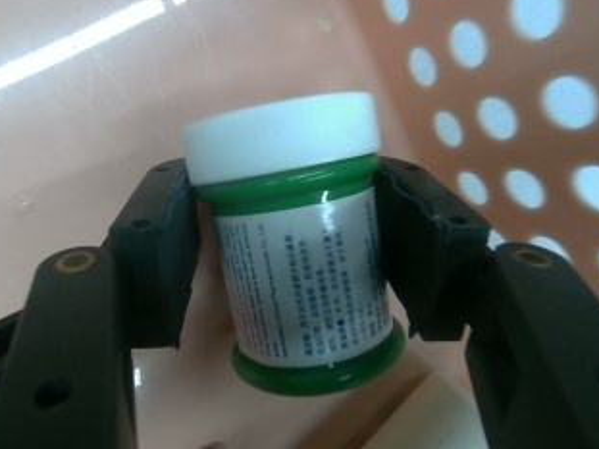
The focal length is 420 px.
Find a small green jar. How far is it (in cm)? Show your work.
Pixel: (280, 155)
Edges: (275, 102), (323, 391)
Size in the image = √((323 - 275)² + (391 - 102)²) = 293 px
True size ≈ 5.6 cm
Distance = focal length × true size / size in the image = 420 × 5.6 / 293 = 8.0 cm
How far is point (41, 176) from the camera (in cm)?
10.3
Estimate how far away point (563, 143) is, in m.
0.069
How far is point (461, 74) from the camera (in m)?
0.082
